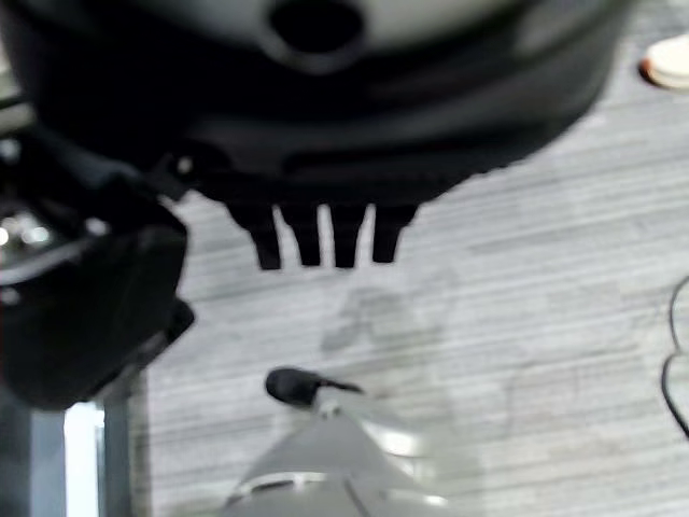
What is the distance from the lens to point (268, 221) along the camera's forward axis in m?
0.125

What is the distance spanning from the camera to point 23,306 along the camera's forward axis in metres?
0.081

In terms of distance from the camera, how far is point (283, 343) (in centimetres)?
62.9

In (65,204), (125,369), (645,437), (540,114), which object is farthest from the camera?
(645,437)

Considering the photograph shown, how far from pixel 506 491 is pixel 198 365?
600mm

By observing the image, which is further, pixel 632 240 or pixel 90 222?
pixel 632 240

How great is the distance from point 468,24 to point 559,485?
0.710m

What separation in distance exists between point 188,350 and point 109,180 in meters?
0.655

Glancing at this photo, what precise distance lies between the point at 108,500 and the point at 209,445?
0.530 ft

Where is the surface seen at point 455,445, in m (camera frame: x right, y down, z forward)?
(0.200, 0.306, 0.563)

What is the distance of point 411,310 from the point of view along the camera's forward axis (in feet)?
2.008

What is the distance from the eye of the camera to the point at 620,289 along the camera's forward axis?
565mm

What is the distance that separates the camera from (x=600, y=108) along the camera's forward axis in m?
0.625

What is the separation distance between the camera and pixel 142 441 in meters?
0.564

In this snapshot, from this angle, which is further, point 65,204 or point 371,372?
point 371,372

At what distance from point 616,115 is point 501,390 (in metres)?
0.569

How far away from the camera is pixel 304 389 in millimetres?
537

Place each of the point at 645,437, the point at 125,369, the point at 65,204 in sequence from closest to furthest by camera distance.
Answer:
the point at 65,204 < the point at 125,369 < the point at 645,437

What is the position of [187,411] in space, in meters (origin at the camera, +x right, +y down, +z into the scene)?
(-0.298, 0.276, 0.630)

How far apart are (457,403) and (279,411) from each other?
320mm

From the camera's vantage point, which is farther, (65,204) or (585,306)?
(585,306)

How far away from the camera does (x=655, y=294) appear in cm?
55.4

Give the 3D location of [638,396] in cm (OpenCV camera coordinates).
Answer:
(49.5, 21.1, 53.0)
